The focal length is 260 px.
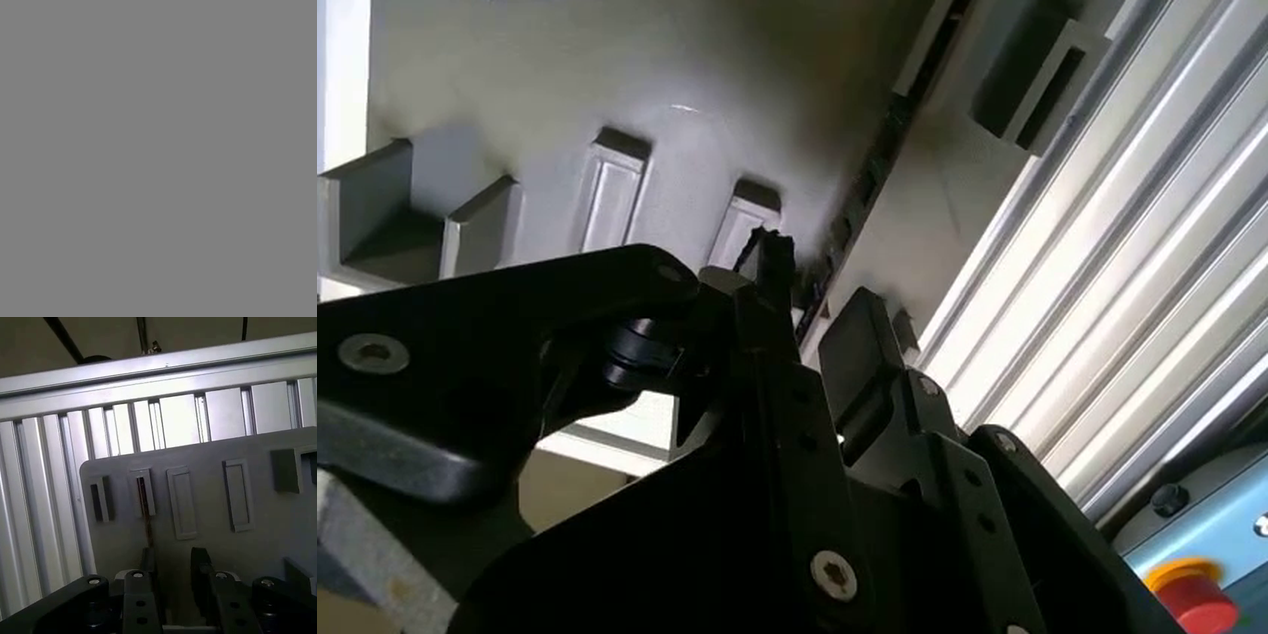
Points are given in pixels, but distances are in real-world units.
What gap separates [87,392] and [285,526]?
0.666 feet

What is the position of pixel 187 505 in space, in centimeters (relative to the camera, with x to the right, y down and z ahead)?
(2.4, 2.4, 21.1)

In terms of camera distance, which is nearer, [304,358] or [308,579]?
[308,579]

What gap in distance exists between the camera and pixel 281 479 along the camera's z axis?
0.205 metres

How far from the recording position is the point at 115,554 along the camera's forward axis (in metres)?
0.221

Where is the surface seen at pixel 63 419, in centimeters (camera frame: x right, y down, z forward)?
(-8.3, -4.9, 22.7)

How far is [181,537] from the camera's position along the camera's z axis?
0.211 meters

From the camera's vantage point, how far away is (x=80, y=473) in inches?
8.55

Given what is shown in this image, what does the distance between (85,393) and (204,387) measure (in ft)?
0.334

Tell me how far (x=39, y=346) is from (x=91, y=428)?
3.600 ft

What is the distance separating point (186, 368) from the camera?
22.3 centimetres

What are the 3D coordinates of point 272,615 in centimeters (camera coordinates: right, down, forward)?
(4.5, 5.4, 10.1)

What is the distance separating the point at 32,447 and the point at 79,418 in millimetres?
48

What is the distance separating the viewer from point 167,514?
0.218m

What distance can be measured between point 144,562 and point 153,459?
0.101m

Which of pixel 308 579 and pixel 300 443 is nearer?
pixel 308 579

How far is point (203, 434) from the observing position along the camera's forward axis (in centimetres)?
22.5

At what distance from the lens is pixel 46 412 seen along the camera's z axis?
22.3 cm

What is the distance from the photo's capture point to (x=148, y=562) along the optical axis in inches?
5.24

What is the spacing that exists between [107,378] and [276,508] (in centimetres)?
18.0
